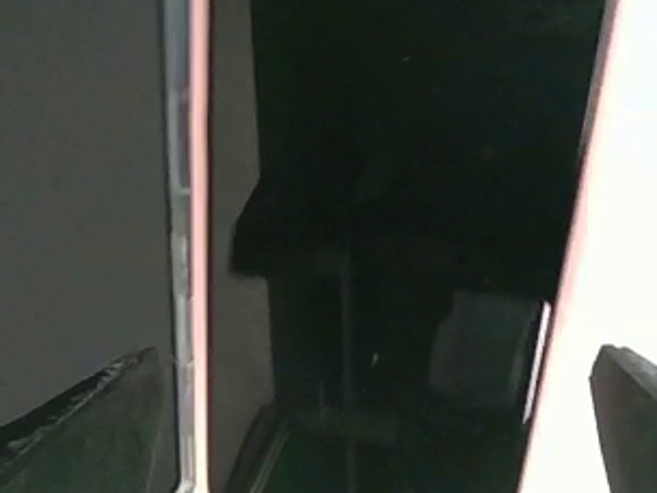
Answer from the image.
Which of the surface at column 297, row 463 or the surface at column 558, row 52 is the shorter distance from the camera? Answer: the surface at column 558, row 52
Depth-wise, which is further back, the surface at column 193, row 59 or the surface at column 22, row 314? Answer: the surface at column 22, row 314
depth from camera for the surface at column 562, row 113
Measure in cm. Answer: 14.1 centimeters
What distance is the surface at column 245, row 3 from the camera at, in cm? Answer: 14.5 centimeters
